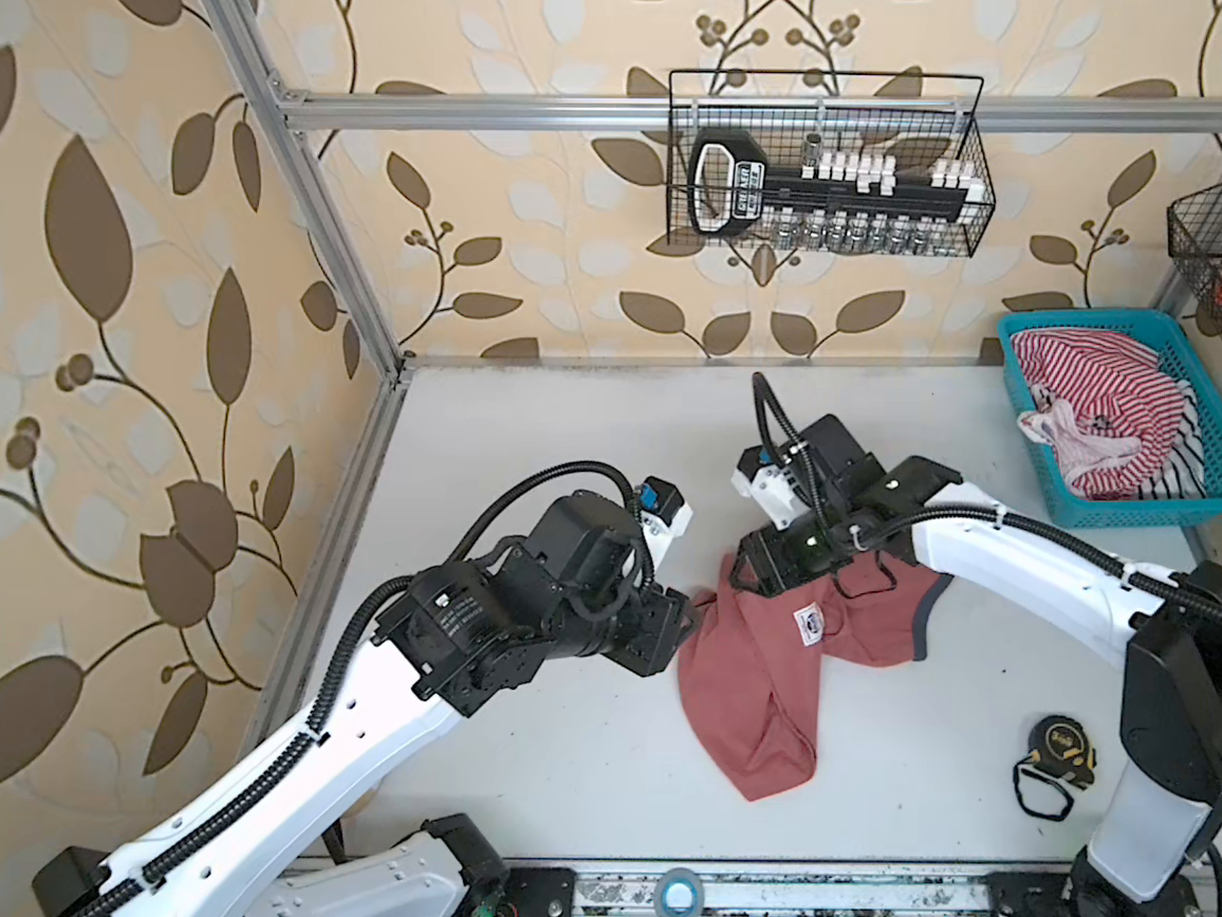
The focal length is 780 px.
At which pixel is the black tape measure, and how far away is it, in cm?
(1036, 769), 83.5 cm
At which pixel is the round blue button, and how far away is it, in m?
(679, 896), 0.765 m
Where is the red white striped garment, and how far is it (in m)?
(1117, 388), 1.065 m
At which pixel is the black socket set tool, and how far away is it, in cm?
(829, 201), 86.3 cm
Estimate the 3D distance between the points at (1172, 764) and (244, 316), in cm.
99.7
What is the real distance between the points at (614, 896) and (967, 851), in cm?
35.9
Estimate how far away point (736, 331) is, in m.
1.218
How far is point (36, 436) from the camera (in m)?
0.630
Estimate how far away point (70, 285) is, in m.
0.659
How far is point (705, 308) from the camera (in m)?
1.182
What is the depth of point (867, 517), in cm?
62.9
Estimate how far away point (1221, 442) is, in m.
1.022
